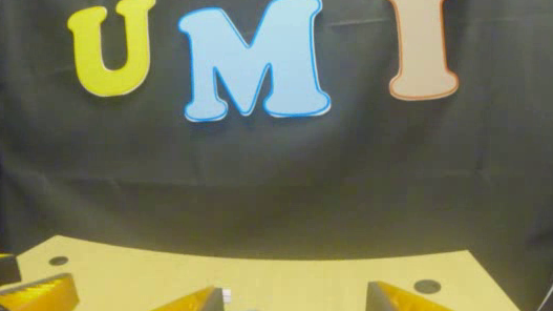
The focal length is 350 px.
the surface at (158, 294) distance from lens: 55.5 centimeters
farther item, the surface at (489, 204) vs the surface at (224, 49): the surface at (224, 49)
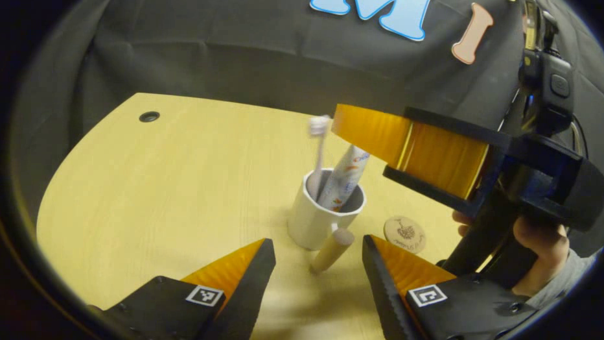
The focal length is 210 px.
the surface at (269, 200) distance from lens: 34.1 centimeters
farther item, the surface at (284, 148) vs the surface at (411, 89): the surface at (411, 89)
